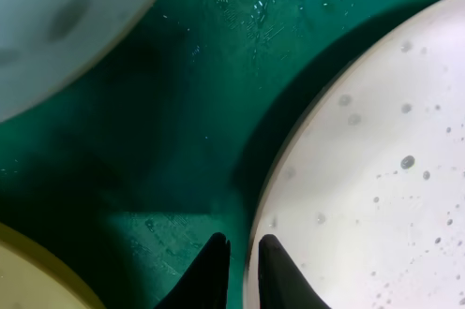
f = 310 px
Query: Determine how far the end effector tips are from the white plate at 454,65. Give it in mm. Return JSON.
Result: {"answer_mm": 97}
